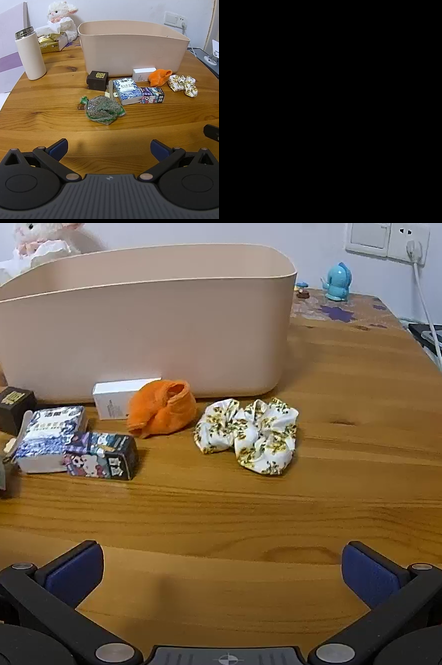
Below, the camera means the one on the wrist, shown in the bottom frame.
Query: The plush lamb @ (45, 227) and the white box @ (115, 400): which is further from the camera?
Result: plush lamb
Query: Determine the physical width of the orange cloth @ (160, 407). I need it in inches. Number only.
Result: 2.1
